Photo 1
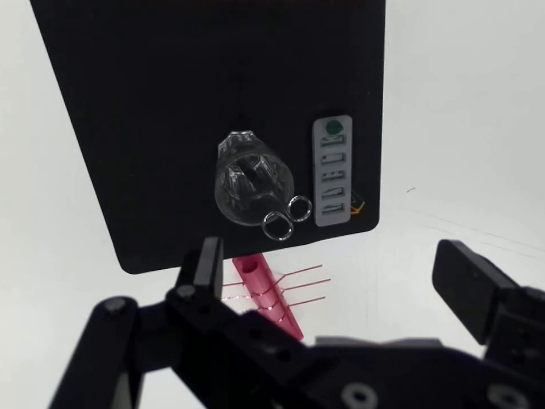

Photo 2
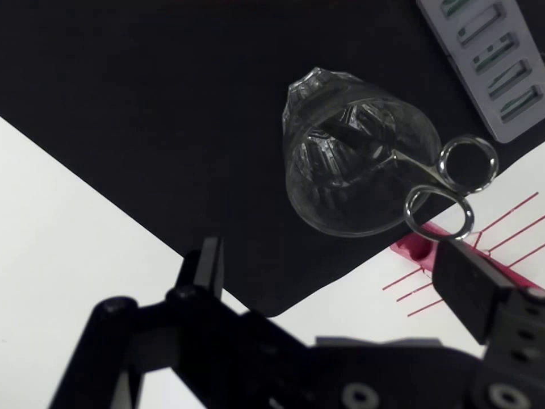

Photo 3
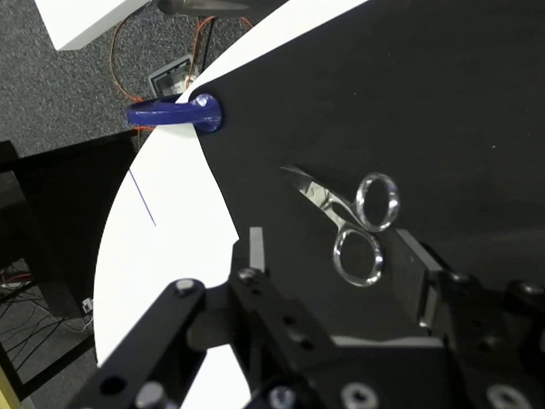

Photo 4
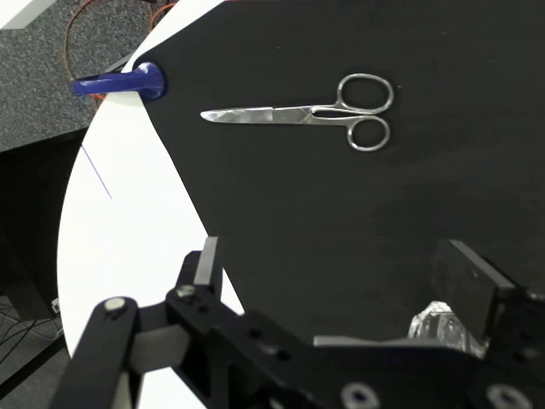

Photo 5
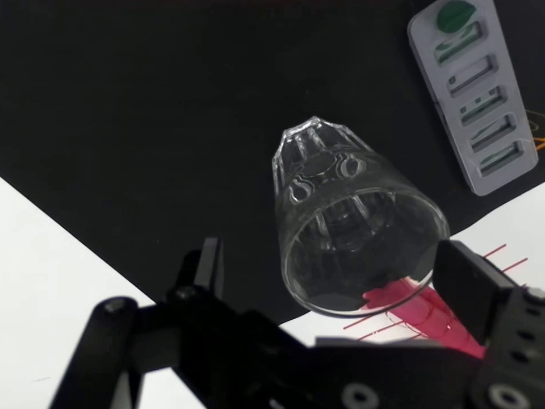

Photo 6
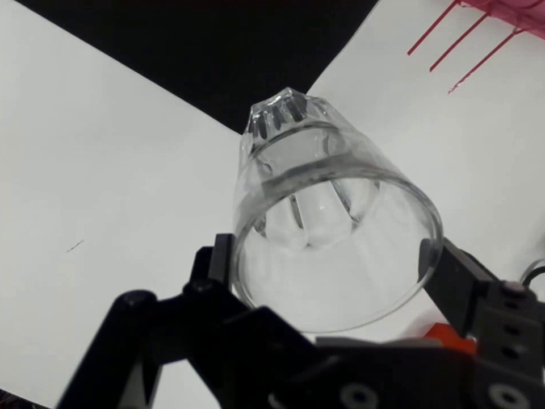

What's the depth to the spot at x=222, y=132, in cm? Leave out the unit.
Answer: 29.9
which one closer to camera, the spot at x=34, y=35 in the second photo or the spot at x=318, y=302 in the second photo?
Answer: spot at x=34, y=35 in the second photo
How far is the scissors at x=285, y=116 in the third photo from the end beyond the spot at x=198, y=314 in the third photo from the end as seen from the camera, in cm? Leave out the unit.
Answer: 19.5
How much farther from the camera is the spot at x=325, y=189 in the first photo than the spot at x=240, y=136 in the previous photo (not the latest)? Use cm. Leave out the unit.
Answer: 24.7
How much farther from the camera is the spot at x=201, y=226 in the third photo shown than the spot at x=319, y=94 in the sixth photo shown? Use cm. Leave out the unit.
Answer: 7.7
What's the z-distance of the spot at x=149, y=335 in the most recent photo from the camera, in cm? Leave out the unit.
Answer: 10.0
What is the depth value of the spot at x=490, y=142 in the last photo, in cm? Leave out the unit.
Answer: 35.7
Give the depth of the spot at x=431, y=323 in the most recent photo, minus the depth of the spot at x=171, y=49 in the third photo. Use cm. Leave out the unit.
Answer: -70.3
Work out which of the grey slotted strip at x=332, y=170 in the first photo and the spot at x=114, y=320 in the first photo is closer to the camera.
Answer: spot at x=114, y=320 in the first photo
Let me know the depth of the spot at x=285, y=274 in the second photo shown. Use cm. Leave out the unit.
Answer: 38.9
